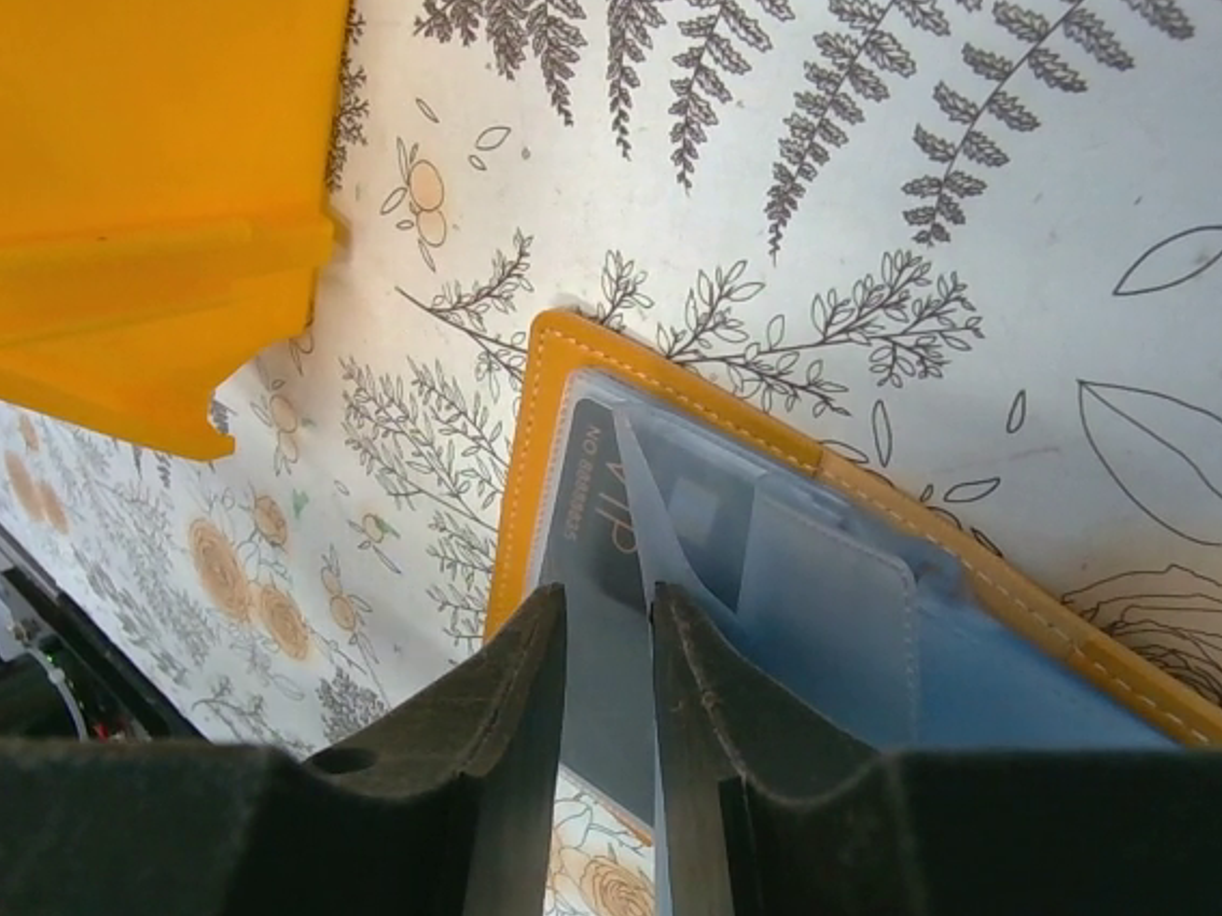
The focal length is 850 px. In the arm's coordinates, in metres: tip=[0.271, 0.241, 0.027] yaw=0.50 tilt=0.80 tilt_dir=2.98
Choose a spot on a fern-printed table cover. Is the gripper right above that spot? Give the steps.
Fern-printed table cover: pixel (968, 216)
Where the gripper would land: (644, 584)
Offset right in the picture ≈ 0.047 m
Offset up in the picture ≈ 0.067 m
Picture right, in the arm's axes = (cos(yaw), sin(yaw)) = (cos(0.50), sin(0.50)) = (0.878, 0.479)
Picture up, in the arm's axes = (-sin(yaw), cos(yaw)) = (-0.479, 0.878)
Move = offset right · picture right + offset up · picture up = 0.047 · (0.878, 0.479) + 0.067 · (-0.479, 0.878) = (0.009, 0.081) m
Target = tip + move = (0.271, 0.241) + (0.009, 0.081) = (0.280, 0.322) m
Length of the move = √(0.009² + 0.081²) = 0.081 m
Lined up (within 0.02 m)? 0.081 ≥ 0.02, so no
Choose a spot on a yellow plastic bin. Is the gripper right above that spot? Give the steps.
Yellow plastic bin: pixel (130, 231)
Where the gripper would land: (644, 584)
Offset right in the picture ≈ -0.082 m
Offset up in the picture ≈ 0.061 m
Picture right, in the arm's axes = (cos(yaw), sin(yaw)) = (cos(0.50), sin(0.50)) = (0.878, 0.479)
Picture up, in the arm's axes = (-sin(yaw), cos(yaw)) = (-0.479, 0.878)
Move = offset right · picture right + offset up · picture up = -0.082 · (0.878, 0.479) + 0.061 · (-0.479, 0.878) = (-0.101, 0.014) m
Target = tip + move = (0.271, 0.241) + (-0.101, 0.014) = (0.170, 0.255) m
Length of the move = √((-0.101)² + 0.014²) = 0.102 m
Lined up (within 0.02 m)? 0.102 ≥ 0.02, so no
